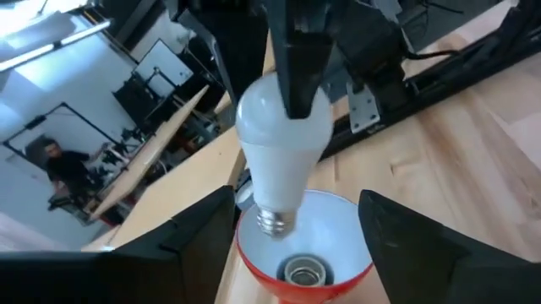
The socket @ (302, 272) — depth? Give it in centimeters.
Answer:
Approximately 28.1 centimeters.
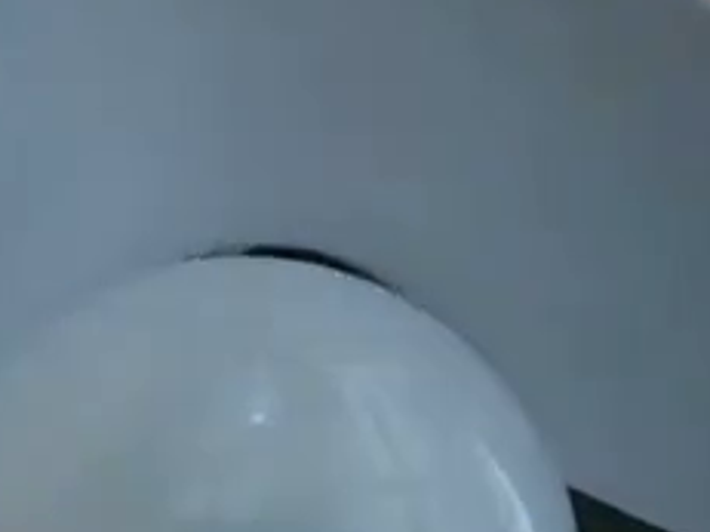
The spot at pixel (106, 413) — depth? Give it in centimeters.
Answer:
Approximately 7.5 centimeters.
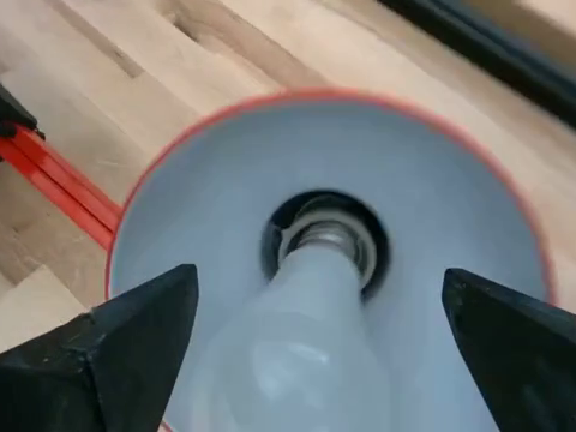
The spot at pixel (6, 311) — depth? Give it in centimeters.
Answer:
Approximately 20.7 centimeters.
